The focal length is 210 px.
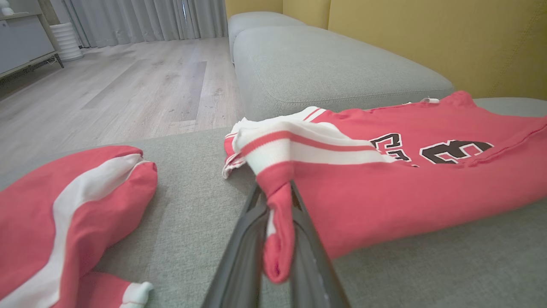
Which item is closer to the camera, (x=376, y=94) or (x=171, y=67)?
(x=376, y=94)

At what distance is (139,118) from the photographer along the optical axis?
1.111 meters

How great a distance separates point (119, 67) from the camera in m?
1.893

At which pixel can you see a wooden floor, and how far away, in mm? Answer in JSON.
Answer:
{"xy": [107, 94], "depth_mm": 1391}

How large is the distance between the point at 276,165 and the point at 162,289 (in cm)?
11.6

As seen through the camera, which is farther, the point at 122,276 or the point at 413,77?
the point at 413,77

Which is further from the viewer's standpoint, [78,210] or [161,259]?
[161,259]

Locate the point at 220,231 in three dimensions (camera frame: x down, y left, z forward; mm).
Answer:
(53, 41, 162)

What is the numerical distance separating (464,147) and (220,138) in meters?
0.290

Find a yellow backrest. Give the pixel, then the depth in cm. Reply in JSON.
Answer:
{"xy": [427, 43], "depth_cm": 67.6}

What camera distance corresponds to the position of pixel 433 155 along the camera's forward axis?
0.710ft

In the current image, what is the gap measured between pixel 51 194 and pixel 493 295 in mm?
305

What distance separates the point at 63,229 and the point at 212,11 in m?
3.512

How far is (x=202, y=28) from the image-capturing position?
2.913m

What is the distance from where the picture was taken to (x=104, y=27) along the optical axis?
2631 mm

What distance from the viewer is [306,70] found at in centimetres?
54.7

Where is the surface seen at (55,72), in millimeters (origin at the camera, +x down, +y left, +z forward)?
(-859, 2067, 1857)

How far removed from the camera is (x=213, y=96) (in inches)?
52.34

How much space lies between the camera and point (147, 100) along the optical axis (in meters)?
1.296
